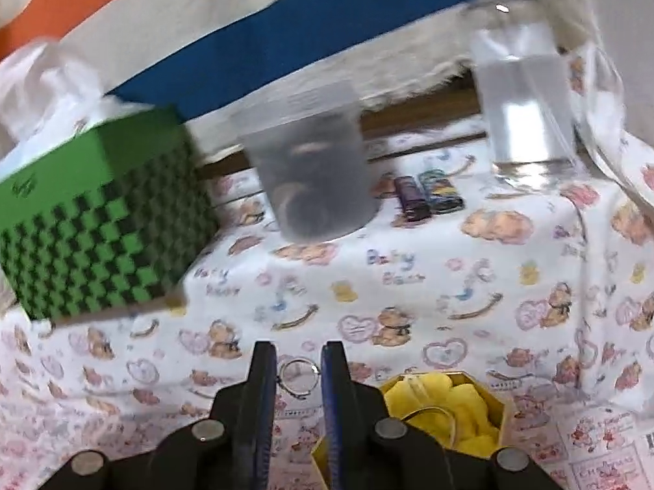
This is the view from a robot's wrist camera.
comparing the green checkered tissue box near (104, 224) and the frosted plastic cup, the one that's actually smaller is the frosted plastic cup.
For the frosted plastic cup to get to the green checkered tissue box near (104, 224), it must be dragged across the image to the left.
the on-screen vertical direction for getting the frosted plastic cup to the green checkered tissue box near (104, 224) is down
